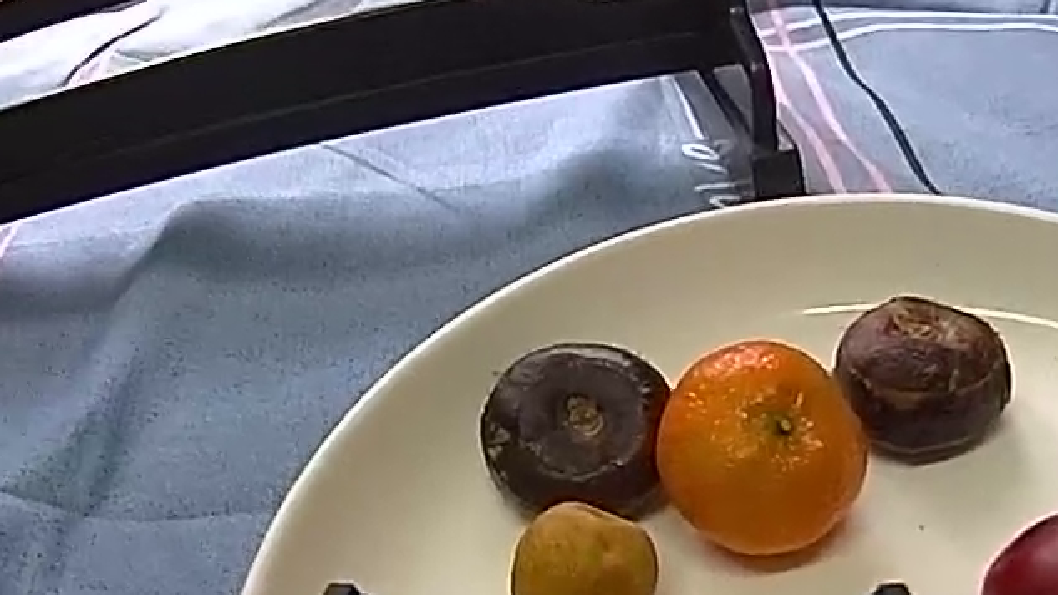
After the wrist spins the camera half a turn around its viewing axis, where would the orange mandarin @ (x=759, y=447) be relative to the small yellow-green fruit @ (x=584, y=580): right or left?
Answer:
left
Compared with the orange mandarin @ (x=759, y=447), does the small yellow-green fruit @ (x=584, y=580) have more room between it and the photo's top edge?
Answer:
yes
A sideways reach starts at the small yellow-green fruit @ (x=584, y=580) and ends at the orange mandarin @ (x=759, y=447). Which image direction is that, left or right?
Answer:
right
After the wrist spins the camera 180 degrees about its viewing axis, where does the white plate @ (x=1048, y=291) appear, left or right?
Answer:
left
